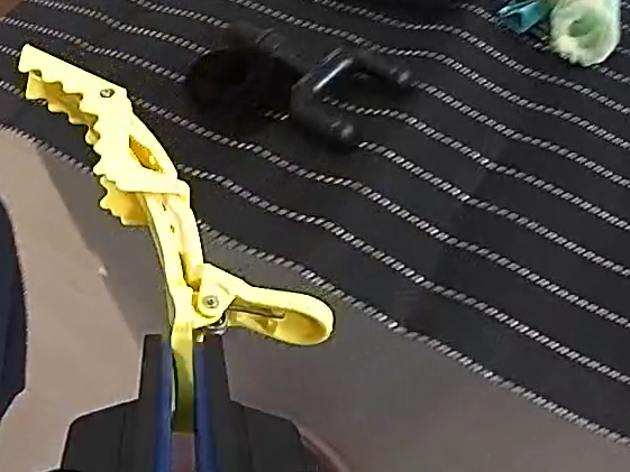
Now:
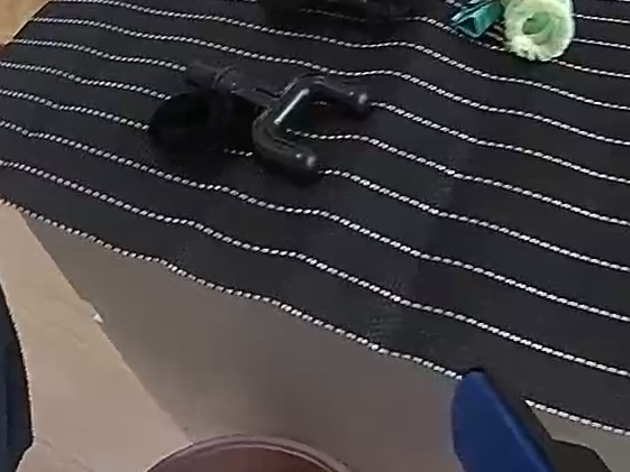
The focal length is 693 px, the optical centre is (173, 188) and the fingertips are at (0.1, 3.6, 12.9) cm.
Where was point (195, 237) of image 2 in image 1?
[222, 193]
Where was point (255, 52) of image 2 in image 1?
[299, 18]
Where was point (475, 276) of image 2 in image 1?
[499, 267]
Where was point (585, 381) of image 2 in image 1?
[596, 386]
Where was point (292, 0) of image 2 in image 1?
out of view
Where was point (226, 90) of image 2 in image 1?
[267, 51]
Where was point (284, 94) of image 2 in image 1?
[326, 62]
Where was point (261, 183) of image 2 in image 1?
[294, 147]
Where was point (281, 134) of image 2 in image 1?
[319, 101]
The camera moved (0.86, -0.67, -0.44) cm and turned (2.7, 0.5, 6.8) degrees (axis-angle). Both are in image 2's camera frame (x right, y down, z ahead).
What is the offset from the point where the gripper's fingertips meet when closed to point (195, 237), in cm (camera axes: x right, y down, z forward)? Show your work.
In image 1: (222, 193)
Lens distortion: small
Without the rotation = (222, 193) rotated by (-2.7, -0.5, -6.8) degrees = (218, 220)
Shift in x = 218 - 195 = 23 px
Pixels from centre = 218 - 173 = 45 px
Depth = (focal length · move right - pixels from centre · move ahead) / shift = (693 · 0.86 - 45 · (-0.44)) / 23 = (595.98 - (-19.8)) / 23 = 615.78 / 23 = 26.8 cm
Right of the camera = (x - centre x) · depth / focal length = (195 - 173) · 26.8 / 693 = 0.9 cm
Down from the camera = (y - centre y) · depth / focal length = (237 - 188) · 26.8 / 693 = 1.9 cm
Offset = (right, down, depth) - fingertips = (0.9, 1.9, 26.8) - (0.1, 3.6, 12.9) = (0.8, -1.7, 13.9) cm
Between the fingers? no
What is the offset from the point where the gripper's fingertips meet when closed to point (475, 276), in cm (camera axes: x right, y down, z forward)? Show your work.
In image 1: (499, 267)
Lens distortion: too large to triangulate
Depth ≈ 22.5 cm
Right of the camera ≈ 10.6 cm
Down from the camera ≈ 3.1 cm
Offset = (right, down, depth) - fingertips = (10.6, 3.1, 22.5) - (0.1, 3.6, 12.9) = (10.5, -0.5, 9.6) cm
Between the fingers? no
